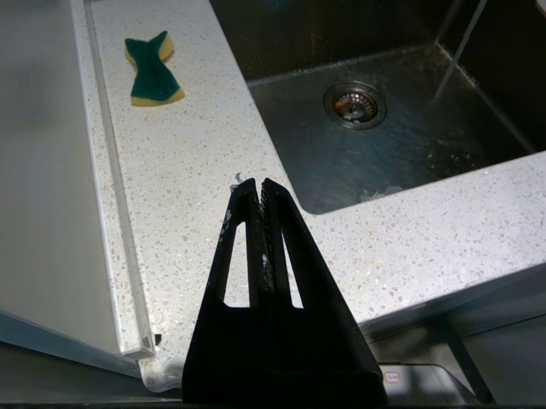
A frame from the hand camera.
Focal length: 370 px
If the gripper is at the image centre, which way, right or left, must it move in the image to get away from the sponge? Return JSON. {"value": "right"}
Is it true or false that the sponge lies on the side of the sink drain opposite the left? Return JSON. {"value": "false"}
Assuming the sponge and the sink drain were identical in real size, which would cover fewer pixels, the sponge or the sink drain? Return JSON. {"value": "the sink drain"}
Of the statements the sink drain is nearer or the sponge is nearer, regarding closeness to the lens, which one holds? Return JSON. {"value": "the sponge is nearer"}
